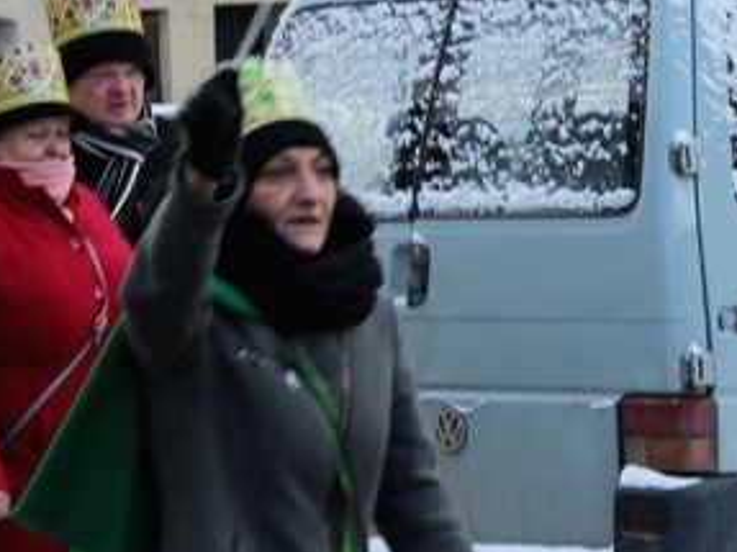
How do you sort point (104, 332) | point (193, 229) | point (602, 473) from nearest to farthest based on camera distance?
point (193, 229)
point (104, 332)
point (602, 473)

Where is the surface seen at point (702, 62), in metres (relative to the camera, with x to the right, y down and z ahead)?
(0.86, -0.55, 9.88)

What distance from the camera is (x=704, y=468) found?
9750mm

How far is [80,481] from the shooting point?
19.2ft

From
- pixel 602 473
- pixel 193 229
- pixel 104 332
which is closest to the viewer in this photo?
pixel 193 229

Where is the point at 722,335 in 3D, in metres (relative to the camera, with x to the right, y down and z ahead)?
(0.91, 0.15, 9.79)

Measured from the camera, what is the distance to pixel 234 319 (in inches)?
228

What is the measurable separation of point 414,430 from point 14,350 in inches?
72.6

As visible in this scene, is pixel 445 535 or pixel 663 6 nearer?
pixel 445 535

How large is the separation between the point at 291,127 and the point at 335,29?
5037 millimetres

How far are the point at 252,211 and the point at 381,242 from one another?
4.58m

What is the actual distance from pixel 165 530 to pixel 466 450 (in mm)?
4409

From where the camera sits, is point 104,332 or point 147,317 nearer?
point 147,317

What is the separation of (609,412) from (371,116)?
1.22 meters

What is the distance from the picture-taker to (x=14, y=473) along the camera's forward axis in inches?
301

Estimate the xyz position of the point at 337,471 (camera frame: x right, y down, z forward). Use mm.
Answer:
(-46, 294, 5787)

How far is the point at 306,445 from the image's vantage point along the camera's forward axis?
574 cm

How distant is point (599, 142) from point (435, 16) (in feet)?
2.34

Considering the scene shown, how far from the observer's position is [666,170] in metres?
9.77

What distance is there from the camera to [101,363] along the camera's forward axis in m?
5.84

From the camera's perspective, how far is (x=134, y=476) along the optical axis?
583 centimetres

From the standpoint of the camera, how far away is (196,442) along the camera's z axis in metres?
5.76

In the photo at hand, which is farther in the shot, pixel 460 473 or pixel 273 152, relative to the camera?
pixel 460 473
